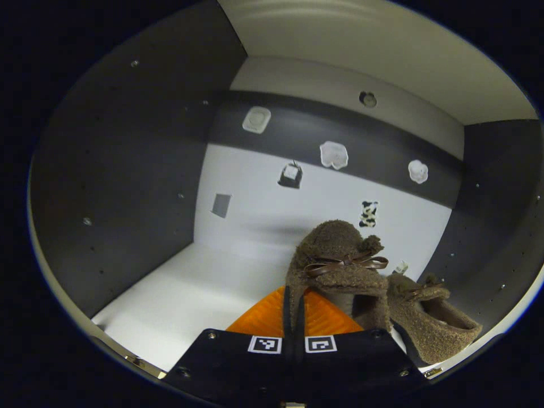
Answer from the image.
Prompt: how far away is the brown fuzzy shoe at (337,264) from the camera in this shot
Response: around 121 mm

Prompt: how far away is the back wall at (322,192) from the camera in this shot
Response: around 262 mm

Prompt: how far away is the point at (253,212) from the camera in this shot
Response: around 284 mm

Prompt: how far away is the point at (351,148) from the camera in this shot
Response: around 241 mm

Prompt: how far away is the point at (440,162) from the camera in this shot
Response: around 217 mm

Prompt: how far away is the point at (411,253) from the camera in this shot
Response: around 262 mm

